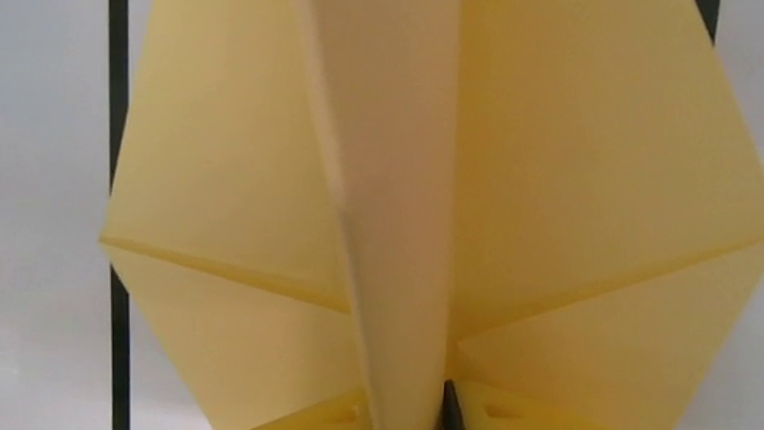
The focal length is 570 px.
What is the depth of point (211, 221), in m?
0.101
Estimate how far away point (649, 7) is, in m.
0.090
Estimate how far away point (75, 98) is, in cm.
10.4
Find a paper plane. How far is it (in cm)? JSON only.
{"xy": [596, 181], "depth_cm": 9.4}
